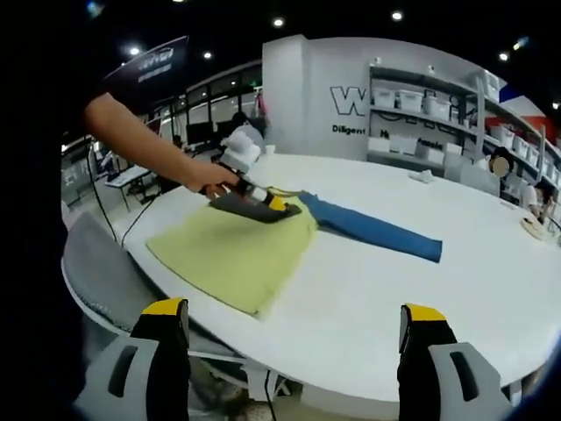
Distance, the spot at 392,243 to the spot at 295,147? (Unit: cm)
Roughly 258.6 centimeters.
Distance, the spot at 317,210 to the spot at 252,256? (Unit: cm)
Roughly 22.3 centimeters.
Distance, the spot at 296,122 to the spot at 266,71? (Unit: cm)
Roughly 104.5 centimeters.
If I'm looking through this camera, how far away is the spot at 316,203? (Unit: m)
Estimated at 0.515 meters.
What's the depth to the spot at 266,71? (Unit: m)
That's 2.227 meters.
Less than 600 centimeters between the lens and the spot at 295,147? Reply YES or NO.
YES
